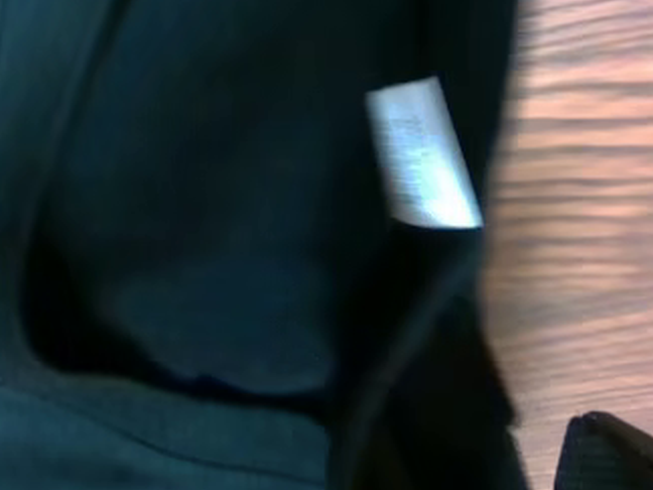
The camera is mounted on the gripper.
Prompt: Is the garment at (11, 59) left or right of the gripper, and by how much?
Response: Just about 6.5 cm to the left.

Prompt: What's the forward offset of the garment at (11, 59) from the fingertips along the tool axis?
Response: 10.1 cm.

